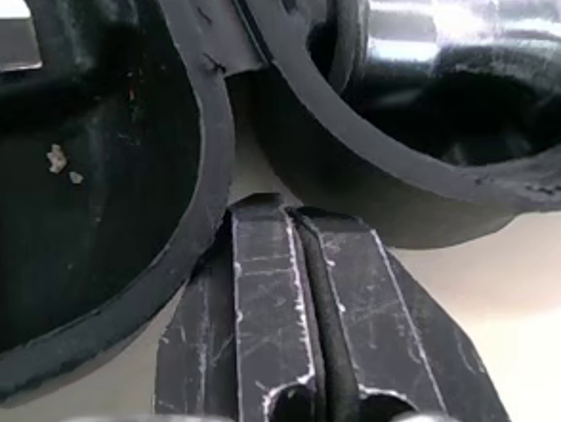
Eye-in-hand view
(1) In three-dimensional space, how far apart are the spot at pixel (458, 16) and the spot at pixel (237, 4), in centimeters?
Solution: About 3.4 centimeters.
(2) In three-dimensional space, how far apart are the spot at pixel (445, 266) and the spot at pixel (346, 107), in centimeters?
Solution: About 3.9 centimeters.
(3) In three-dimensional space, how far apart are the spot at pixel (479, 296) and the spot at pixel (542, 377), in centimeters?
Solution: About 1.5 centimeters.
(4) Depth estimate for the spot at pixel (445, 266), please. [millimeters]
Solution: About 126 millimeters.
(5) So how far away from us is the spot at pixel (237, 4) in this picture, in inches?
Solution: About 4.0 inches.
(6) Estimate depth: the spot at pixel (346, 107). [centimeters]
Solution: About 10.0 centimeters.
